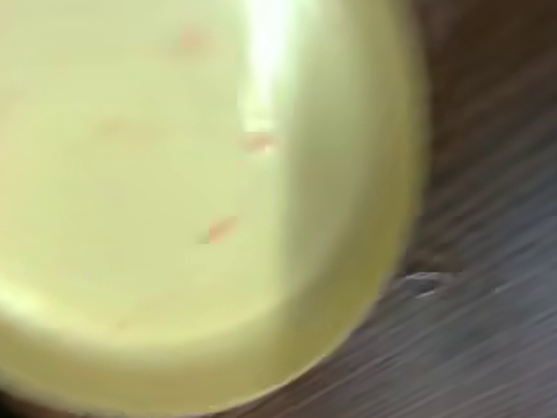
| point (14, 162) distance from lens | 174 mm |
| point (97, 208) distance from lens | 175 mm |
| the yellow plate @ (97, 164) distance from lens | 169 mm |
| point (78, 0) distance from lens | 152 mm |
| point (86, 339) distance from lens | 197 mm |
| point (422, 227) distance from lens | 164 mm |
